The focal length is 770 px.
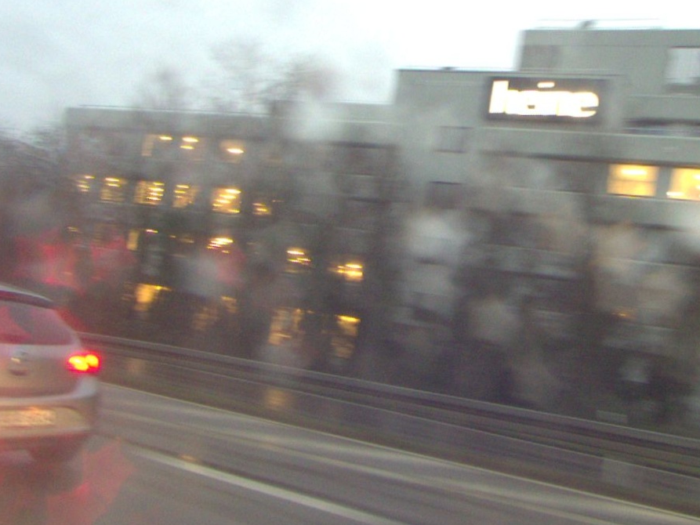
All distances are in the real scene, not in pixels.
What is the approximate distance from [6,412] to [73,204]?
150ft

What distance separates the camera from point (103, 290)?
41.5 metres

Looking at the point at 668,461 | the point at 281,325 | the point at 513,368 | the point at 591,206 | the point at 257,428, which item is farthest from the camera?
the point at 591,206

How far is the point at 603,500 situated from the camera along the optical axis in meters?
8.19

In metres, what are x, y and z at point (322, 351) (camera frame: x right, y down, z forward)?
(-1.12, 3.71, 33.47)

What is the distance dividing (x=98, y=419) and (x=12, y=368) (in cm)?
66

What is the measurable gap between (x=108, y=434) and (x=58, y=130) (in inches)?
1826

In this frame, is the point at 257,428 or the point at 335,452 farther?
the point at 257,428

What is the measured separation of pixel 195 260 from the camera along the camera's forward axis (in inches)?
1599

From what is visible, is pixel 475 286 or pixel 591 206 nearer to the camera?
pixel 475 286

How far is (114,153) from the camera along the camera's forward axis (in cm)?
4567

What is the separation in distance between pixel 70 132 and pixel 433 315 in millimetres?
27981

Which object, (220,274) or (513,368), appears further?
(220,274)

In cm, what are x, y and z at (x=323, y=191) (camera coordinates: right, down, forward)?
(-111, -297, 3516)

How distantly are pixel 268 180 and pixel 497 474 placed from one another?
28.8m

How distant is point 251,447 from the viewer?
8869 millimetres

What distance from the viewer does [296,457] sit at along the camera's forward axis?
8753 mm

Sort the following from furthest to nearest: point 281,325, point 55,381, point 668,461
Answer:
point 281,325 > point 668,461 > point 55,381

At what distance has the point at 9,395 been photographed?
5.19 m

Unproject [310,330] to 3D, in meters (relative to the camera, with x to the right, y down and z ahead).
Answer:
(-1.74, 3.00, 35.74)

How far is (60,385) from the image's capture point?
5.47 metres

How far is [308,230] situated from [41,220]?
1705cm

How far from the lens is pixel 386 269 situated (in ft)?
102
